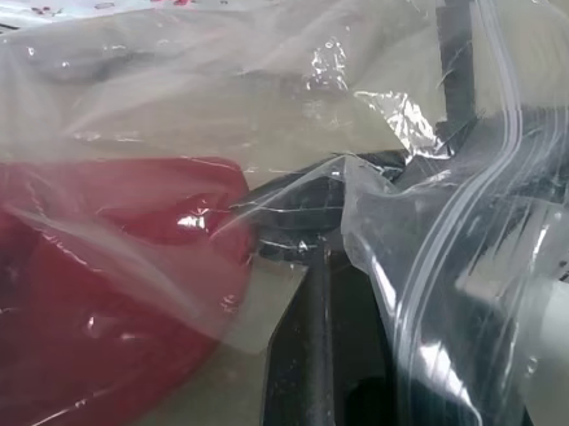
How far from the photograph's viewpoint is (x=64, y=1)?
35.0 cm

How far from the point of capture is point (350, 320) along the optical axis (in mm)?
65

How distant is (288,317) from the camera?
6.9cm

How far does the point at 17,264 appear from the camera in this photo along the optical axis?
0.14 m

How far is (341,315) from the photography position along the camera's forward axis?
6.5 centimetres

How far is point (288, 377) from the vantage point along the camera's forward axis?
6.2cm

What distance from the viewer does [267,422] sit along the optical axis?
6.0 centimetres

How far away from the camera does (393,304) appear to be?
6.7 cm

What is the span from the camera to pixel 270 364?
2.59 inches
